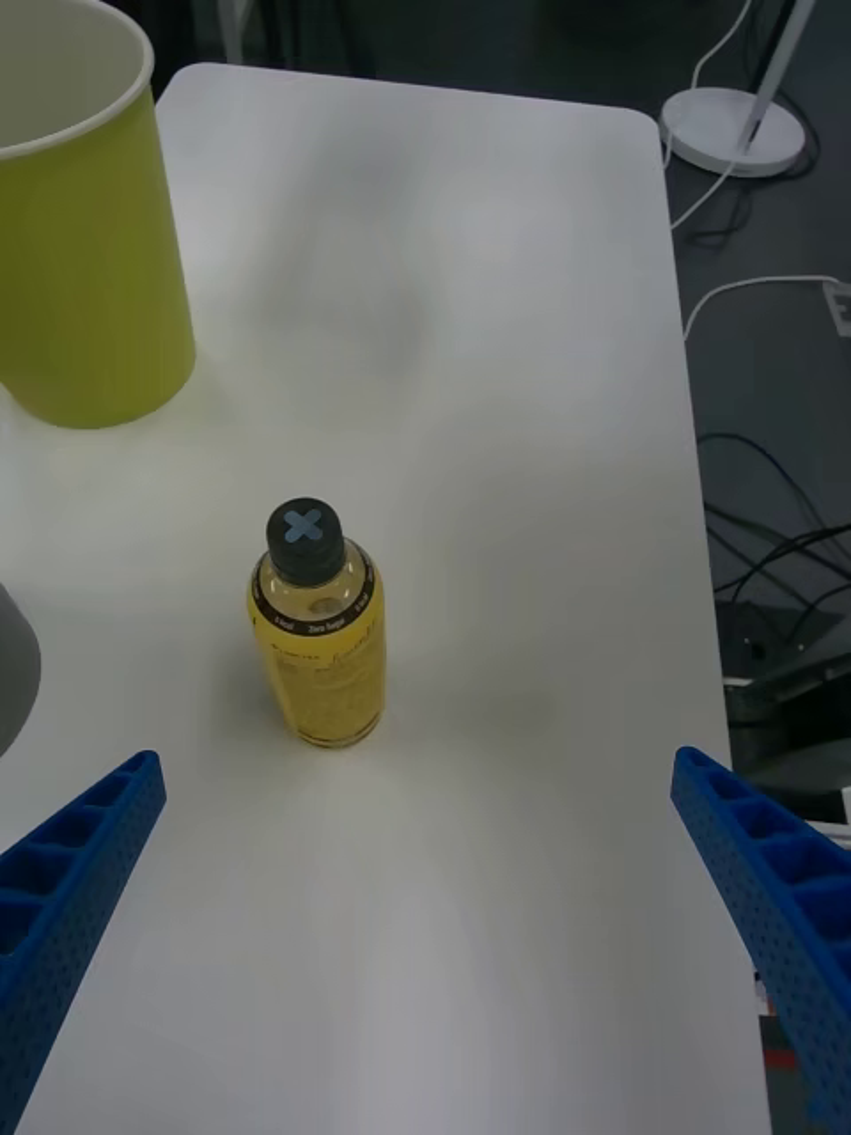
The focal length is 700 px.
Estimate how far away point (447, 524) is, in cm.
53.0
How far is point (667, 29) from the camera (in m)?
2.651
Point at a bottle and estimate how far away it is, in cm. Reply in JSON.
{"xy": [318, 612], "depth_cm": 29.6}
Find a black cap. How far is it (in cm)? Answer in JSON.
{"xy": [302, 541], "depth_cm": 27.2}
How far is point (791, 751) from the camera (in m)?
0.742
